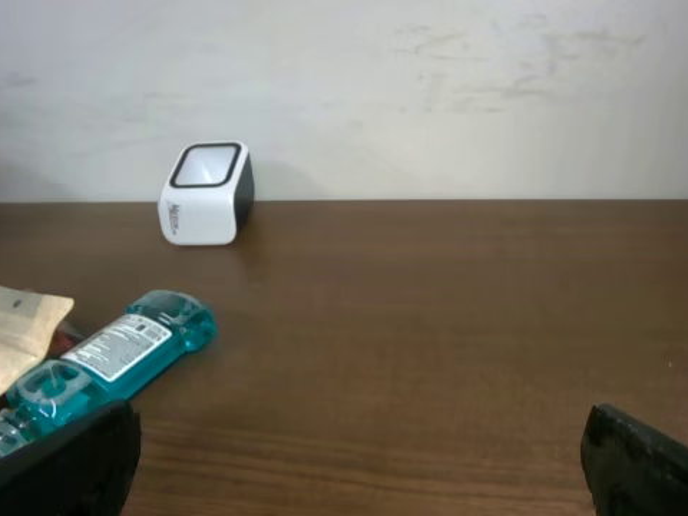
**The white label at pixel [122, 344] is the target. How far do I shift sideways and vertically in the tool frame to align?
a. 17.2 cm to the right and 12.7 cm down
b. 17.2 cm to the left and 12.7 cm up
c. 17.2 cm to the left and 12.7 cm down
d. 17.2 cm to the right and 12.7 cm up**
c

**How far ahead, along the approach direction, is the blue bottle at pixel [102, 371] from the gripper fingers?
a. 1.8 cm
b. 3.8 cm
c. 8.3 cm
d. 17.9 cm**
d

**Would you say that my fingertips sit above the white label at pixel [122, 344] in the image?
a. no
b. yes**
a

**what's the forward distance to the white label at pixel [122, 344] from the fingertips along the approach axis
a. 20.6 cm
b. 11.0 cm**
a

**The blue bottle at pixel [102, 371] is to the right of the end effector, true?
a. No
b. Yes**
a

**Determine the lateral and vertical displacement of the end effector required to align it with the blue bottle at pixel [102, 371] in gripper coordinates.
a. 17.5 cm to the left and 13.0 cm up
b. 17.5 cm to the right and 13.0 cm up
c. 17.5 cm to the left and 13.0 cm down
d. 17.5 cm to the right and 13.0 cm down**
c

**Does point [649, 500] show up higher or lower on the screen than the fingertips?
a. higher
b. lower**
b

